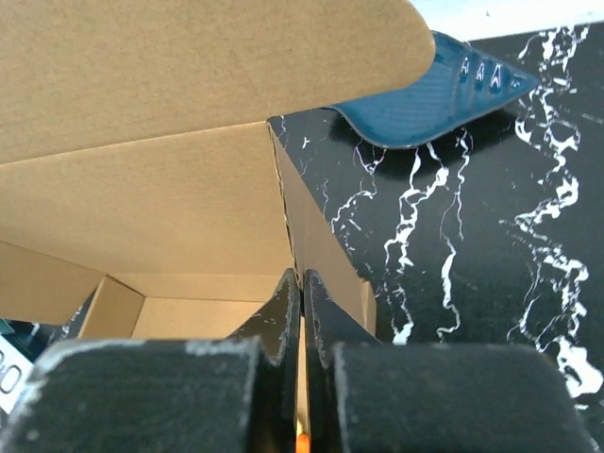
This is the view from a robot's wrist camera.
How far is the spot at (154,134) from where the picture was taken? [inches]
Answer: It's about 5.3 in away.
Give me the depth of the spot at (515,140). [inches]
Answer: It's 14.0 in away.
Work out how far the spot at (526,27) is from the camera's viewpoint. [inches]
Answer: I'd say 16.0 in.
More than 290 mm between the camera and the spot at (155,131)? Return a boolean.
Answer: False
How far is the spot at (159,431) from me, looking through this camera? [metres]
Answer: 0.029 m, roughly.
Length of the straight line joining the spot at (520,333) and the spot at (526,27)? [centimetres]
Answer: Approximately 33.9 cm.
